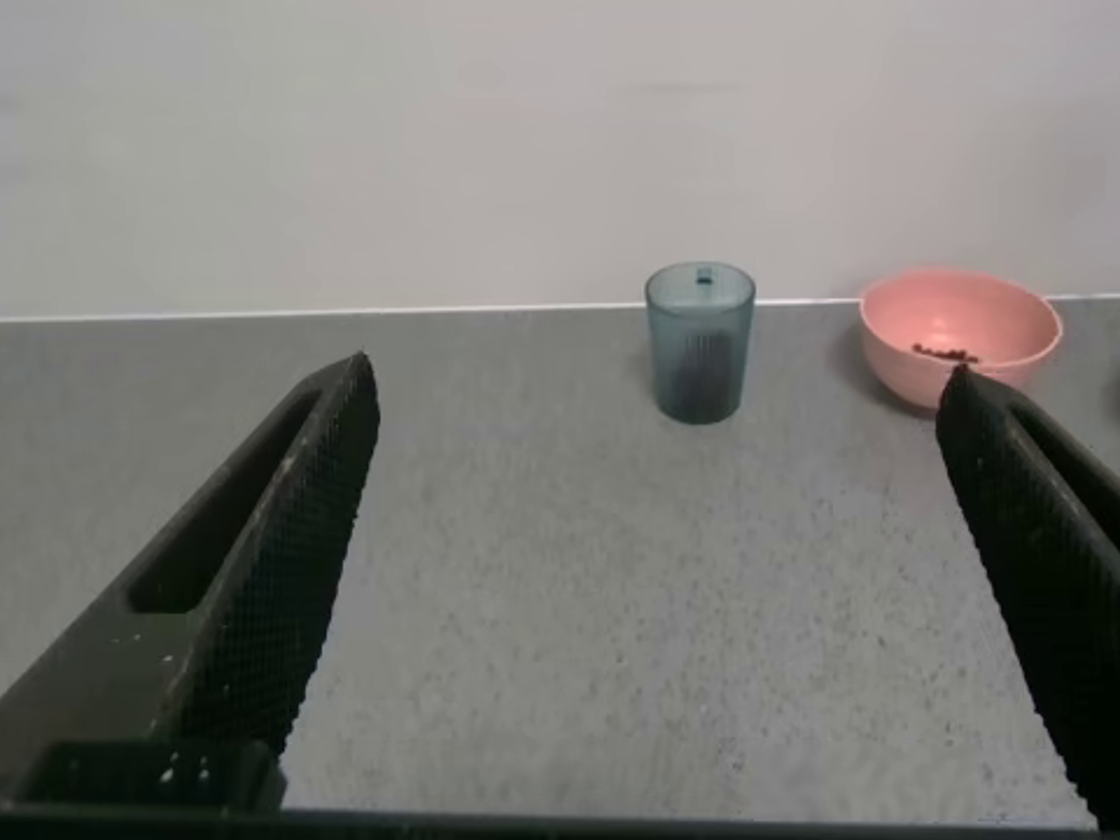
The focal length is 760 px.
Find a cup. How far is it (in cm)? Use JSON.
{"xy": [698, 341], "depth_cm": 57.1}
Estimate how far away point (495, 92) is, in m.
0.67
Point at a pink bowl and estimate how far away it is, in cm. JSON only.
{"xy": [960, 334], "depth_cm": 64.1}
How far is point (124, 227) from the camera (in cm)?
79.0
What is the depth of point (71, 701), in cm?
6.6
